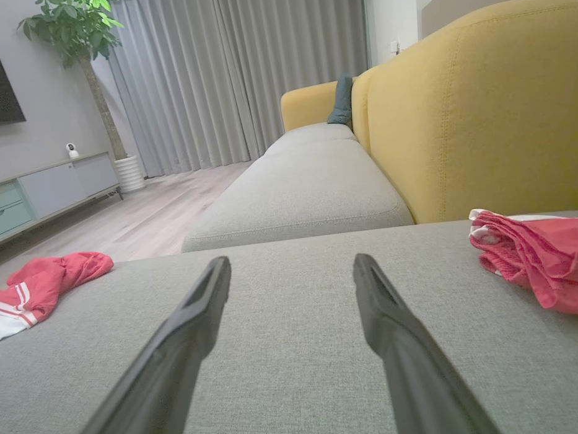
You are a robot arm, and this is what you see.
Pixel 110,212 — depth? I need it in cm. Answer: 270.6
I'd like the distance from the camera to pixel 124,38. I need it in cm. Answer: 367.4
From the camera's point of view, which is nearer: pixel 565,206 or pixel 83,48? Answer: pixel 565,206
